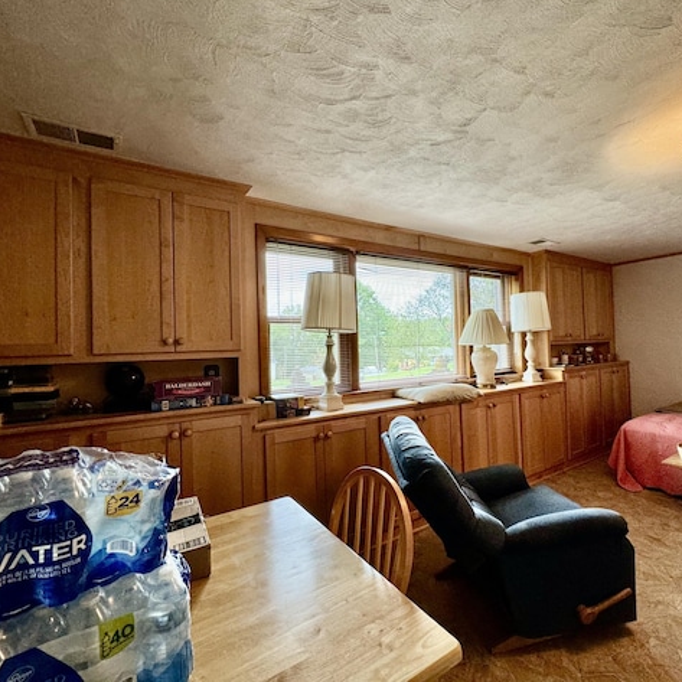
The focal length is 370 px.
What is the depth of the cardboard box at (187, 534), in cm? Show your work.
Opposite edges: (177, 499), (200, 580)
Actual span ≈ 23.3 cm
Span in the image = √((200 - 177)² + (580 - 499)²) = 84 px
Distance from the camera = focal length · actual span / span in the image = 370 · 23.3 / 84 = 102.6 cm
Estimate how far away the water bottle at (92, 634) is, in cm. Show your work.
Opposite edges: (91, 590), (91, 681)
Actual span ≈ 14.1 cm
Span in the image = 681 - 590 = 91 px
Distance from the camera = focal length · actual span / span in the image = 370 · 14.1 / 91 = 57.3 cm
